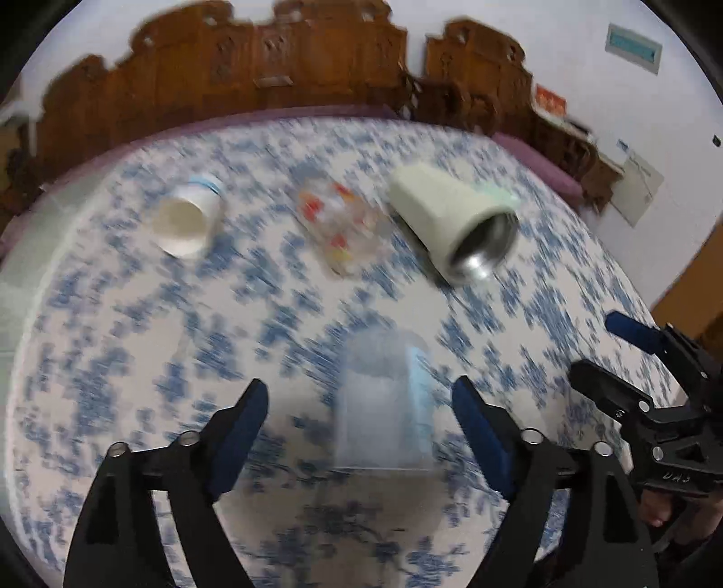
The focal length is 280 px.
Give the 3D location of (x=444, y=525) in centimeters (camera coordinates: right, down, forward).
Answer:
(5.5, 14.4, 13.6)

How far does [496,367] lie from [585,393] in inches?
4.36

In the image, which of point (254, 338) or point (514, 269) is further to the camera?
point (514, 269)

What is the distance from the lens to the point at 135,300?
20.7 centimetres

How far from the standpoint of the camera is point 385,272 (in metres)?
0.261

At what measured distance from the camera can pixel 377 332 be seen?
22.1 cm

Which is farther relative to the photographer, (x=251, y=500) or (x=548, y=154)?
(x=548, y=154)

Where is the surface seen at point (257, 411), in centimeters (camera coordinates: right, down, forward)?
(-4.1, 4.1, 9.9)

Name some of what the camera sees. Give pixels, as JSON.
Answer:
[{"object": "blue label", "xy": [420, 392]}]

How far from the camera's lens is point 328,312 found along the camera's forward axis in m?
0.227

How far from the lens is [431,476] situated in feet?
0.518

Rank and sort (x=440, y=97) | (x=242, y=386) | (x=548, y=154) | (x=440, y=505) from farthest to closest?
(x=548, y=154) → (x=440, y=97) → (x=242, y=386) → (x=440, y=505)

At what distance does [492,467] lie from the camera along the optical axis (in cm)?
7.3

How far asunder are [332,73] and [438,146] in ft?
2.739

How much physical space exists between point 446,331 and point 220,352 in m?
0.186

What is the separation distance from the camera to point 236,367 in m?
0.188

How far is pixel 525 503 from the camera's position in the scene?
4.7 centimetres

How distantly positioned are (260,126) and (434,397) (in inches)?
24.47
